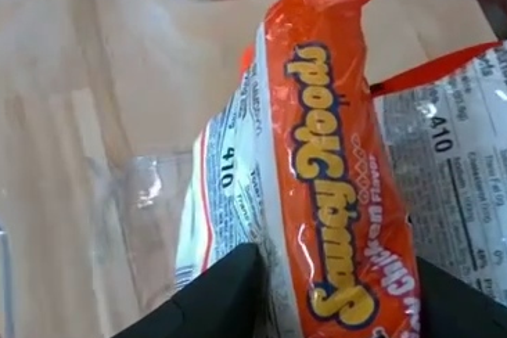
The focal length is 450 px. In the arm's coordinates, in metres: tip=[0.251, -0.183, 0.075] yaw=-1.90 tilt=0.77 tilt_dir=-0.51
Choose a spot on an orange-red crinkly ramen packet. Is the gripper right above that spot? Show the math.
Orange-red crinkly ramen packet: pixel (331, 234)
Going straight down, the gripper lands at: (325, 266)
Error right in the picture ≈ -0.008 m
Error up in the picture ≈ -0.003 m
Picture right, in the arm's axes = (cos(yaw), sin(yaw)) = (cos(-1.90), sin(-1.90)) = (-0.323, -0.946)
Picture up, in the arm's axes = (-sin(yaw), cos(yaw)) = (0.946, -0.323)
Move = error right · picture right + error up · picture up = -0.008 · (-0.323, -0.946) + (-0.003) · (0.946, -0.323) = (0.000, 0.009) m
Goal = tip + move = (0.251, -0.183) + (0.000, 0.009) = (0.251, -0.174) m
Length of the move = √(0.000² + 0.009²) = 0.009 m
Lined up (within 0.02 m)? 0.009 < 0.02, so yes
